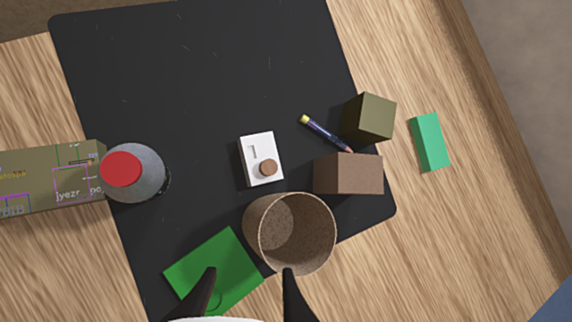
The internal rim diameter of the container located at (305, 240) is 90 millimetres.
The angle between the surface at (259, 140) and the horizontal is 0°.
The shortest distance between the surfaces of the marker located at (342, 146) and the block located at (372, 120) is 7 millimetres.
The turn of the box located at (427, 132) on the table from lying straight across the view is 75°.
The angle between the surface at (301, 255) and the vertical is 2°.
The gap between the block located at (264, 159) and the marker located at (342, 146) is 59 millimetres.
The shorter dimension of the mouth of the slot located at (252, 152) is 10 millimetres.
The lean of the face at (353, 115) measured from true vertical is 0°.
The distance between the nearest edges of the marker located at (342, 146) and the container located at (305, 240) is 125 millimetres.
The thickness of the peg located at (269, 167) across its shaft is 25 millimetres.
